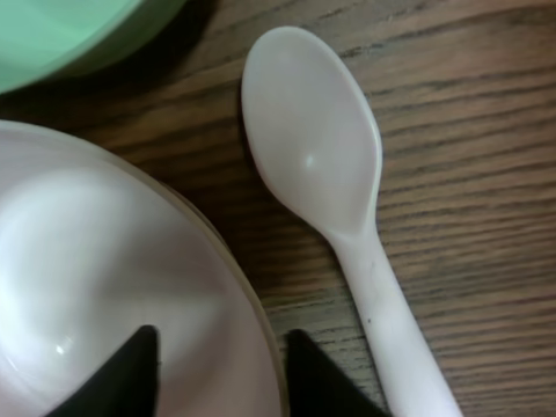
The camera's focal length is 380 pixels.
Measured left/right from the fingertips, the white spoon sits 2.4 centimetres right.
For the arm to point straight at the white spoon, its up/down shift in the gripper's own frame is 4.9 centimetres up.
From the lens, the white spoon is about 10.1 centimetres away.
